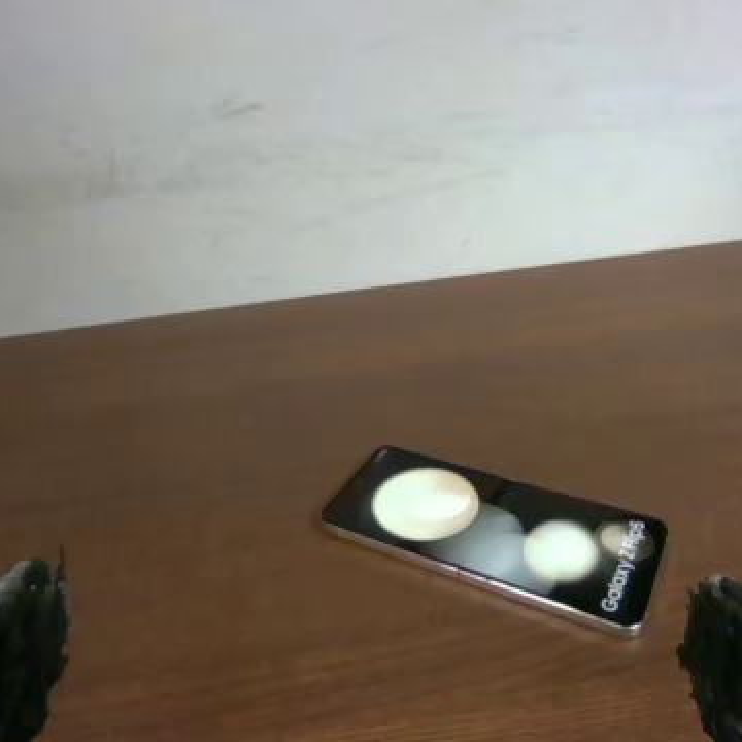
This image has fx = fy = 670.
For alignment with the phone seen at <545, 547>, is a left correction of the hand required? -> nope
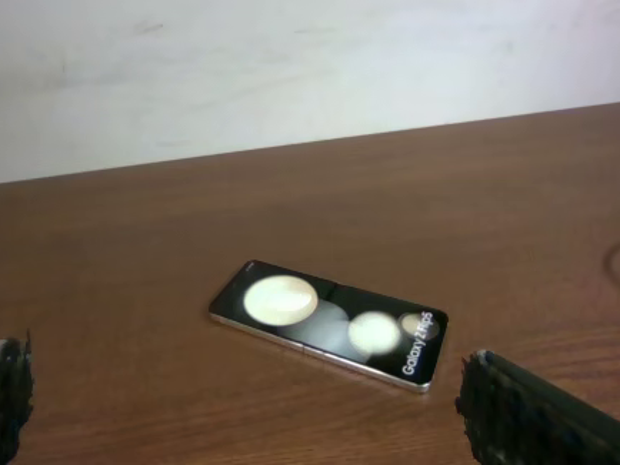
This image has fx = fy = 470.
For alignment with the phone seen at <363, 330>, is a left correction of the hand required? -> nope
